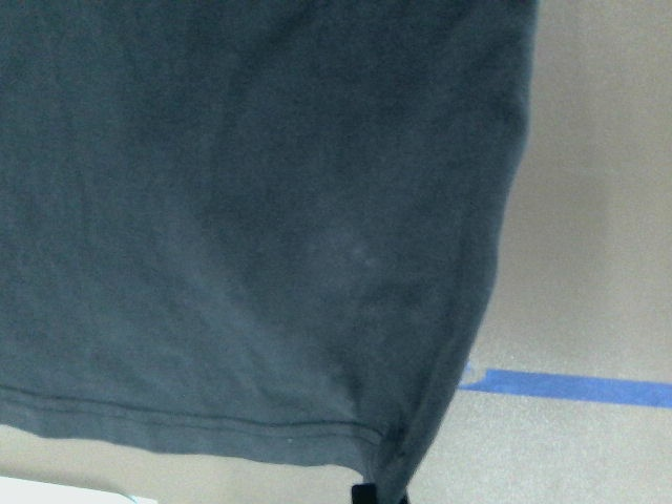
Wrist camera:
[request] point column 363, row 285 or point column 74, row 364 nearer to camera
Options: point column 363, row 285 | point column 74, row 364
[reply] point column 363, row 285
[request] how far away is point column 381, row 79 from the camera in this shot
Options: 8.1 cm | 30.0 cm | 15.6 cm
[reply] 15.6 cm
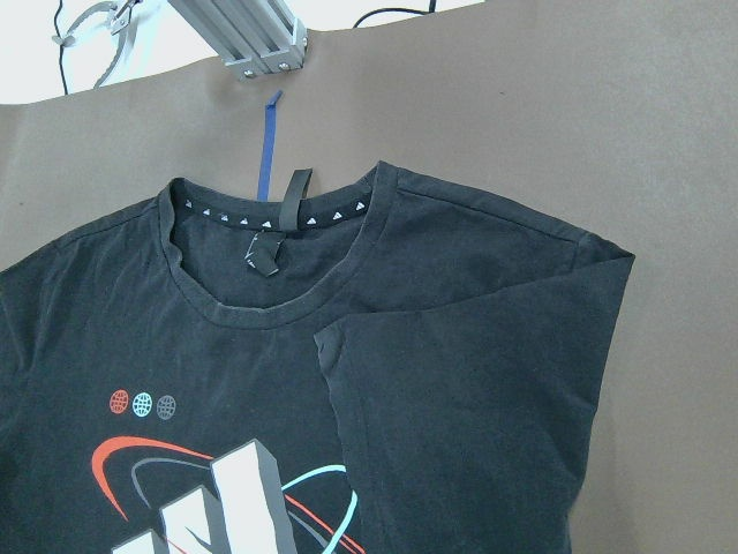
[request] point column 287, row 404 or point column 55, row 46 nearer to camera
Options: point column 55, row 46 | point column 287, row 404
[reply] point column 287, row 404
[request] how far away is point column 569, row 216 from the camera in this shot
Options: 69.2 cm | 33.5 cm | 142.8 cm
[reply] 33.5 cm
